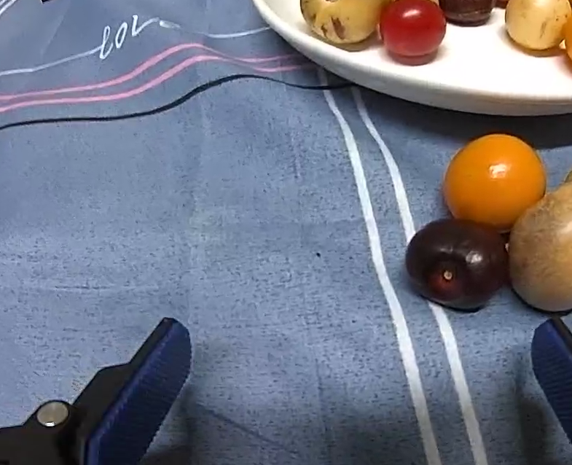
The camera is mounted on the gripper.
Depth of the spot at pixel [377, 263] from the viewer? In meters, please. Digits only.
0.149

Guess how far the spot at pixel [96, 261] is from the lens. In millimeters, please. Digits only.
164

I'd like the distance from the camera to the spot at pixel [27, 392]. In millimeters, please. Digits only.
135

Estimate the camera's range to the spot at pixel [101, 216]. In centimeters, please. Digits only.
17.7

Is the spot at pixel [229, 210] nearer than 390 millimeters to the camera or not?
yes

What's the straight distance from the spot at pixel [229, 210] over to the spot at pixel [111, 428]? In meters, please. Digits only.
0.105

